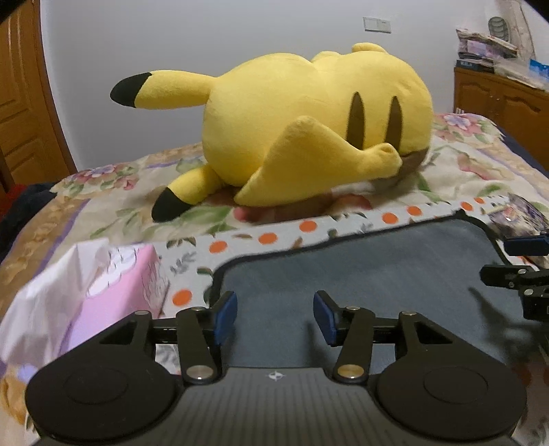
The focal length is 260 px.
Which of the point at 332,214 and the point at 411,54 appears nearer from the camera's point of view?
the point at 332,214

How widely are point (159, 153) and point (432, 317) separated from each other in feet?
2.38

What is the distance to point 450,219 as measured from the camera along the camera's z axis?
0.26 m

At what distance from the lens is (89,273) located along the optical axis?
0.16 m

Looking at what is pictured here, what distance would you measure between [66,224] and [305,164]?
18.50 inches

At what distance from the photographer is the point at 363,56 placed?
0.32 meters

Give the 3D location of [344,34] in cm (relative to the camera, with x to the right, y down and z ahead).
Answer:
(36.8, -111.5, 103.2)

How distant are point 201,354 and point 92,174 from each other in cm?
73.1

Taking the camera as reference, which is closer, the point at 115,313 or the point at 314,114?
the point at 115,313

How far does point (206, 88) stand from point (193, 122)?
1.11 metres

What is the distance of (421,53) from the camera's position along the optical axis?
1.07m

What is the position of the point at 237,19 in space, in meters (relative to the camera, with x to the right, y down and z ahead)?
(-0.202, -1.127, 0.945)

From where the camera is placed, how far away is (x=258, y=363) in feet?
0.51

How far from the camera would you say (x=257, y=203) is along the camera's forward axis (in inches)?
13.40

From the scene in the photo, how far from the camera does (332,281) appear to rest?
0.21m

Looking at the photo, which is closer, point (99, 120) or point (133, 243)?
point (133, 243)

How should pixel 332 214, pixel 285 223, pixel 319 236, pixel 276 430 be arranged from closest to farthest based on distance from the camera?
pixel 276 430, pixel 319 236, pixel 285 223, pixel 332 214

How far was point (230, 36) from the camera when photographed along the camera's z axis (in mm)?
1002

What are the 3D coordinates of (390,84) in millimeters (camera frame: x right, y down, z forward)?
(168, -227, 301)

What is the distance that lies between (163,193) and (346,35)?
1.35m

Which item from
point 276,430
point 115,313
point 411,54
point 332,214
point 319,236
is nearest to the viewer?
point 276,430

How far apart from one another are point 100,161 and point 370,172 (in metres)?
1.66

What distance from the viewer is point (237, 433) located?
0.04 meters
